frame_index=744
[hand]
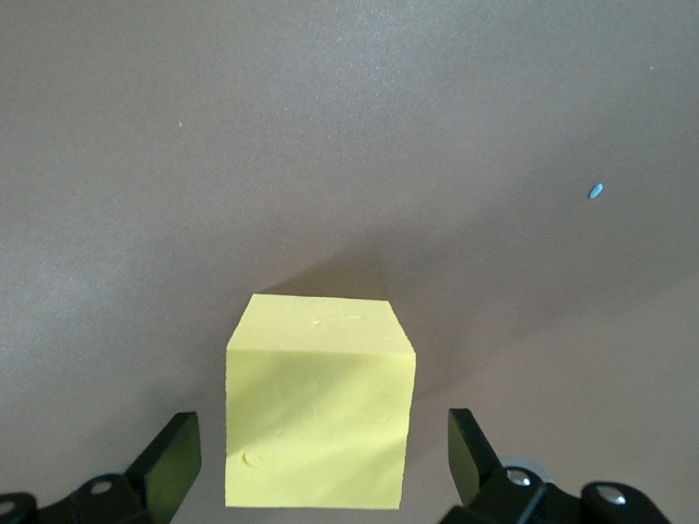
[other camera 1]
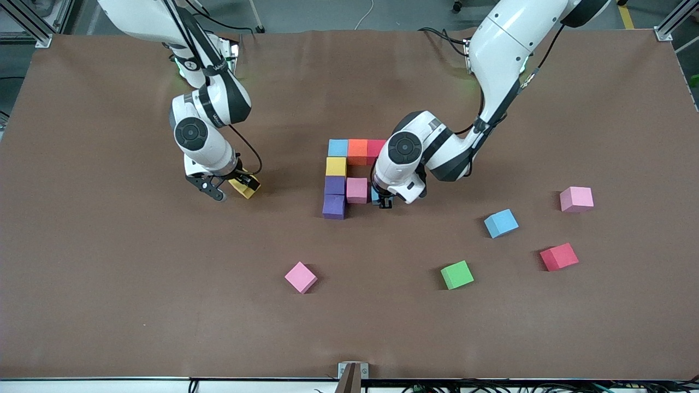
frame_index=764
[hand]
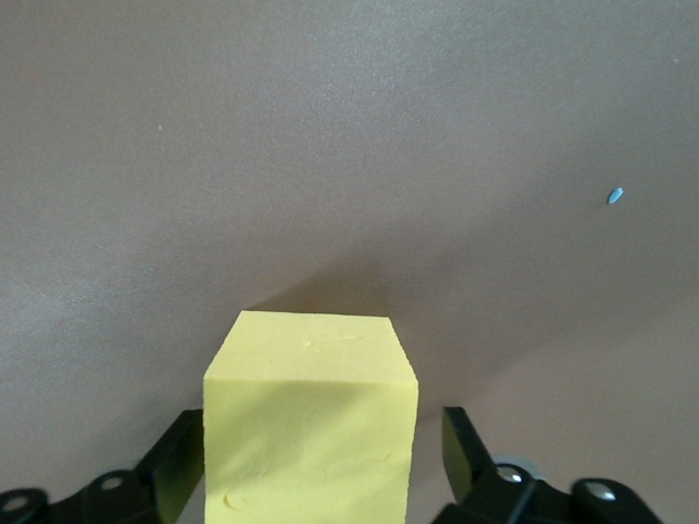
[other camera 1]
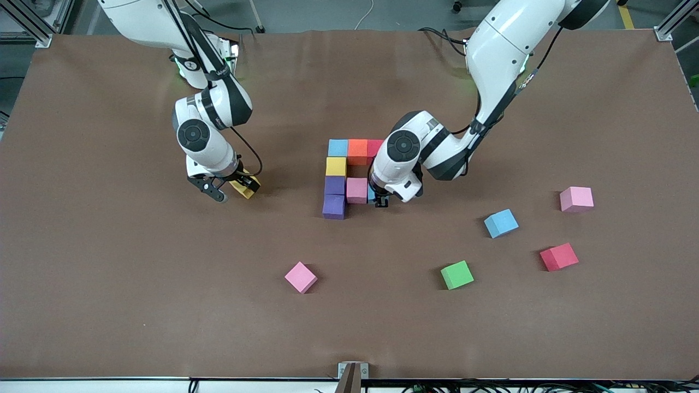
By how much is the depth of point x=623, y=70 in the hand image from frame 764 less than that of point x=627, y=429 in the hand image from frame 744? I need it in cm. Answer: 5.5
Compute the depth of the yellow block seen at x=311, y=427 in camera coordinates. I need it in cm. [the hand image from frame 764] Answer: 12.4
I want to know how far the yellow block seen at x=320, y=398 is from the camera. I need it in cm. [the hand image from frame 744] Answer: 14.2
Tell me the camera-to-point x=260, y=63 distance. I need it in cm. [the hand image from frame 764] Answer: 15.6
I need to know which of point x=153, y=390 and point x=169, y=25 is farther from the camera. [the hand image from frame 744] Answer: point x=153, y=390
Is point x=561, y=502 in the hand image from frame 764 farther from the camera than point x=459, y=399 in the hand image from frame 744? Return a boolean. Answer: false
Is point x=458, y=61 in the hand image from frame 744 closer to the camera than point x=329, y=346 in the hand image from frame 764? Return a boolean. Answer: false
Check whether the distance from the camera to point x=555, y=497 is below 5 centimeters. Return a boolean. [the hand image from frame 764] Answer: false
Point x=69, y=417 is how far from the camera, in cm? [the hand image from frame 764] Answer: 17.8
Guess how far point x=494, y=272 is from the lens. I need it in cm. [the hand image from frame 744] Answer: 19.5
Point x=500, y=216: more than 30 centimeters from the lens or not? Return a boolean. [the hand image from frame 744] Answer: false
